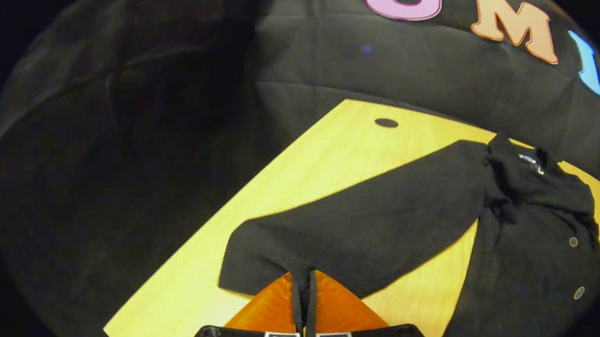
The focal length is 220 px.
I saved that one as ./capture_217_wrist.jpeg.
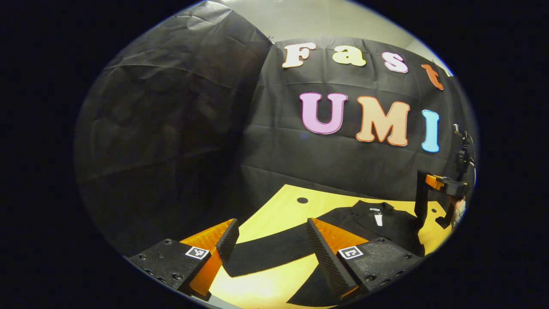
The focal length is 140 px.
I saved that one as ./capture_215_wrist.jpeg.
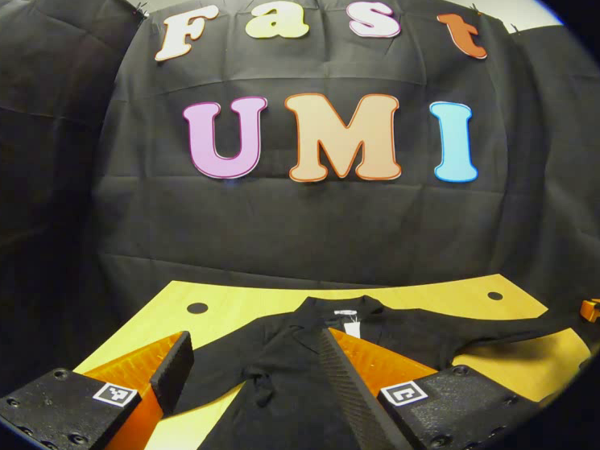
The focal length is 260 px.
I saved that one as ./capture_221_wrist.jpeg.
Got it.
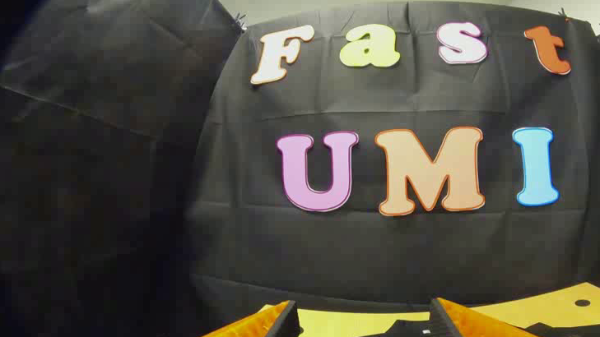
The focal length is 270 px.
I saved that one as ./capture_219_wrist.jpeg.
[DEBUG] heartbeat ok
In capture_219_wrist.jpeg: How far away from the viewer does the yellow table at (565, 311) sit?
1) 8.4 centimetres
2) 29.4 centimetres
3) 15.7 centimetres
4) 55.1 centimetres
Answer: 2
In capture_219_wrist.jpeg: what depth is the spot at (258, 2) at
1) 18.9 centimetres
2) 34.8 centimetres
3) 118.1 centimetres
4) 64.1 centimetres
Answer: 3
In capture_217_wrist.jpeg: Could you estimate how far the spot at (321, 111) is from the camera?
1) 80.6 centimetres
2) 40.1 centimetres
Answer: 1
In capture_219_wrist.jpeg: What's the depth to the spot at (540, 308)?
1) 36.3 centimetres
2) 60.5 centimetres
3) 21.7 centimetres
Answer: 1
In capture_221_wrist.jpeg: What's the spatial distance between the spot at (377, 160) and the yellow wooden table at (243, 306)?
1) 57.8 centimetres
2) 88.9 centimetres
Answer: 1
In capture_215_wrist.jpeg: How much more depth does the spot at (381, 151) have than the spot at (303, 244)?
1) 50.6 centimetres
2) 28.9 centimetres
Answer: 2
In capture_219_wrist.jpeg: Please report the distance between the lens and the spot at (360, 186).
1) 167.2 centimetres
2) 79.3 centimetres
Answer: 2
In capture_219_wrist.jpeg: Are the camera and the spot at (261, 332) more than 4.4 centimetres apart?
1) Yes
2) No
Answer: 1
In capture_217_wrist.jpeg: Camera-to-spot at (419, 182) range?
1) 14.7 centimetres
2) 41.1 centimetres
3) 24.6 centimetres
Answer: 3
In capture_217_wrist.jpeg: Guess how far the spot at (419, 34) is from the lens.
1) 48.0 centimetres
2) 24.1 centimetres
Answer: 1
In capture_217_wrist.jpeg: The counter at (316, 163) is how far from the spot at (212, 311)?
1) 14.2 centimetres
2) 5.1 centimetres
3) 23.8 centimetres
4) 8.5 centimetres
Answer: 3
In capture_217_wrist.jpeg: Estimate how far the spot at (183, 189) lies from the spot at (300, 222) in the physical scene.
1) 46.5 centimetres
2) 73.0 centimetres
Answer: 1
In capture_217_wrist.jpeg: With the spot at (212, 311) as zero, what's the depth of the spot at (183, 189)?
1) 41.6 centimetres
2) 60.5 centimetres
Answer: 1
